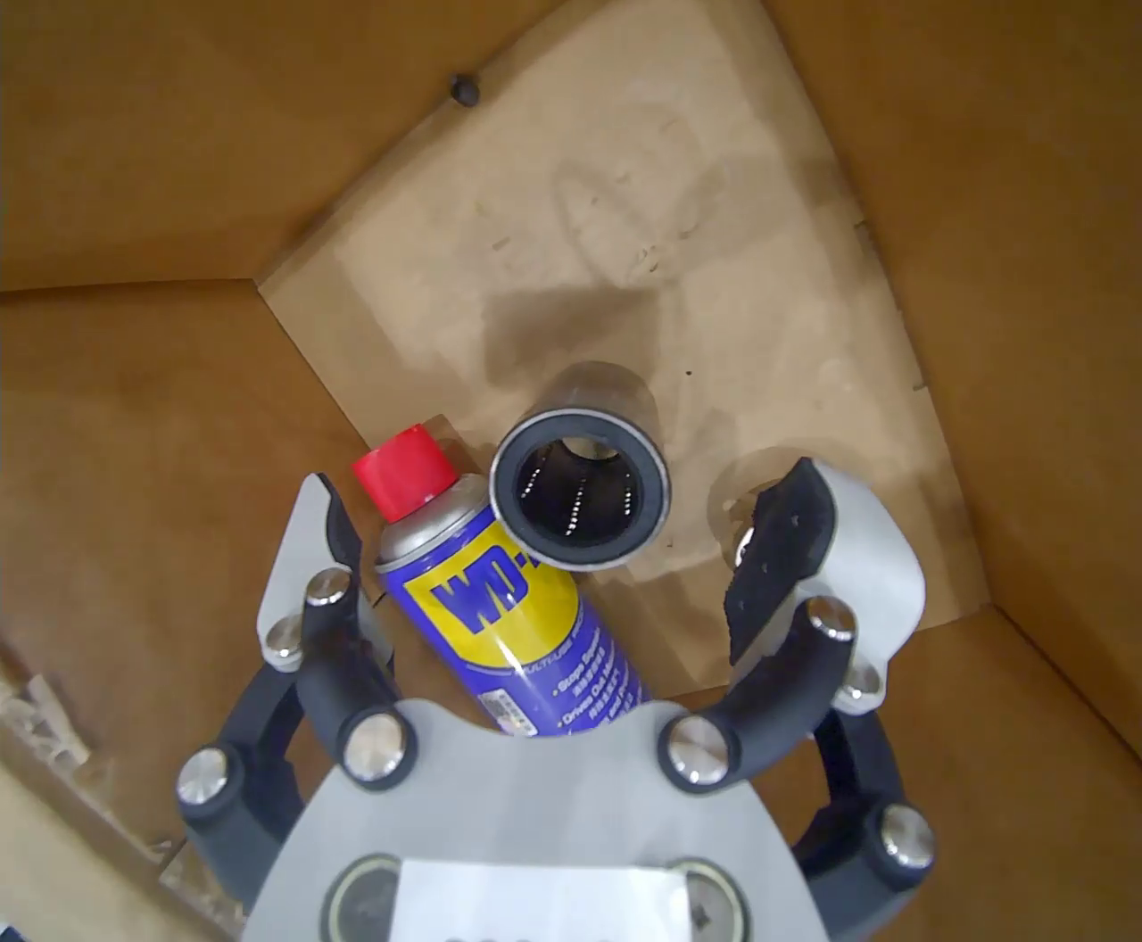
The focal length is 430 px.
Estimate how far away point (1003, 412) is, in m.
0.117
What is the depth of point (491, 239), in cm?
16.2
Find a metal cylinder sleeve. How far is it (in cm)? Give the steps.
Position in the image: (579, 420)
Edges: (524, 415), (660, 530)
Span in pixels = sqrt((660 - 524)^2 + (530 - 415)^2) = 178 px
Physical span: about 4.9 cm
Distance = focal length * physical span / span in pixels = 430 * 4.9 / 178 = 11.8 cm
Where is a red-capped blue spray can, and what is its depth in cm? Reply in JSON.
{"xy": [500, 616], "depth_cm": 15.2}
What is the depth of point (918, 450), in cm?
16.1
